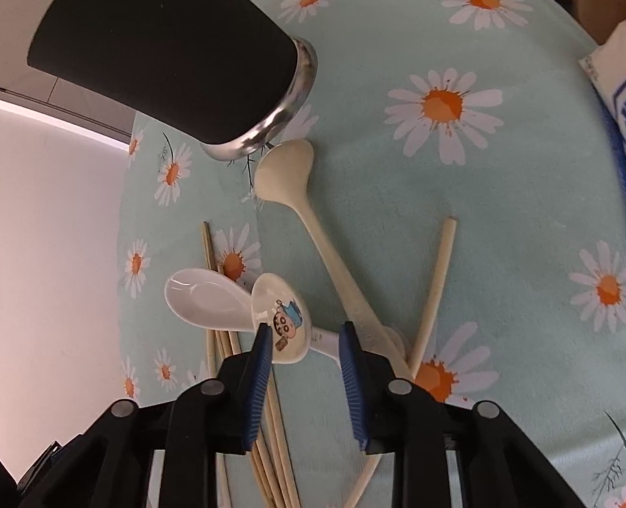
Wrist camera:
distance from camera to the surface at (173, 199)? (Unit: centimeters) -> 24
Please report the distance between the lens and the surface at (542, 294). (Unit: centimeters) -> 9
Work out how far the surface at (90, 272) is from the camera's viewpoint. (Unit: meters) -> 1.12
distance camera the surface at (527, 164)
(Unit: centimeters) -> 10
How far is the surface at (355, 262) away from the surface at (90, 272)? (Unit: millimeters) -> 1454
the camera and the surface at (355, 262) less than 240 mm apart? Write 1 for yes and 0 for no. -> 1
